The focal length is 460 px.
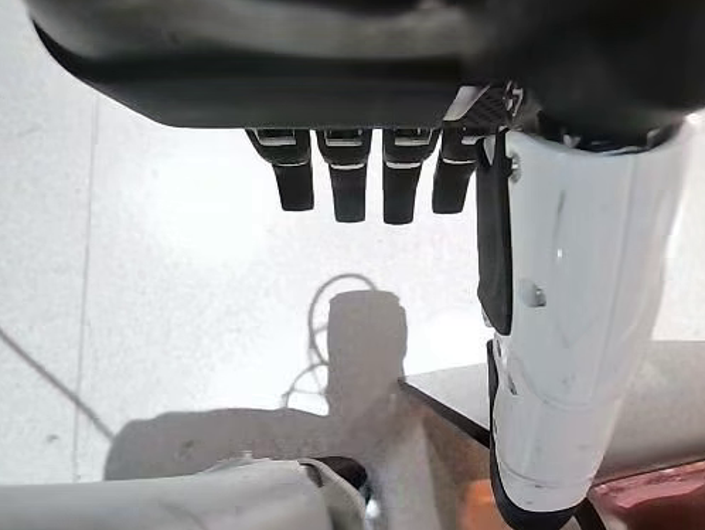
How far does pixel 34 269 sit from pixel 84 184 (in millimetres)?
115

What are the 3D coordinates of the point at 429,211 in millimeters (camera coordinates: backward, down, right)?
(-566, -66, 96)

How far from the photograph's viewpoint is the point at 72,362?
517 mm

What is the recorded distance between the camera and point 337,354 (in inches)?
20.29

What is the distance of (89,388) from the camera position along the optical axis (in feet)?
1.667

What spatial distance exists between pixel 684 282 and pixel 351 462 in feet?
1.473

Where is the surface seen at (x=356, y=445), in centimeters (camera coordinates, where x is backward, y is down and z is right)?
(-48.5, 18.8, 0.3)

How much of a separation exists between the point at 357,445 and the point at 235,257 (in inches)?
10.06

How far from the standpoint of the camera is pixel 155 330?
0.528m

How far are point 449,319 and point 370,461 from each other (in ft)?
0.567

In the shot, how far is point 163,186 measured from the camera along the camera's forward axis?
1.918ft

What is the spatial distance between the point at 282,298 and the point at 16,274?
1.002 ft

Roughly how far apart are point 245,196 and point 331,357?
23.0cm

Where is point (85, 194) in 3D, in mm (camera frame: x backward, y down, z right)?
(-581, -87, -328)

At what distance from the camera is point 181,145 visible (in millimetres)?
603

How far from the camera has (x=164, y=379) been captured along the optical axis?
51.1 cm

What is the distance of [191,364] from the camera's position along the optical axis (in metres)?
0.516

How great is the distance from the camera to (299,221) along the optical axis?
570 mm
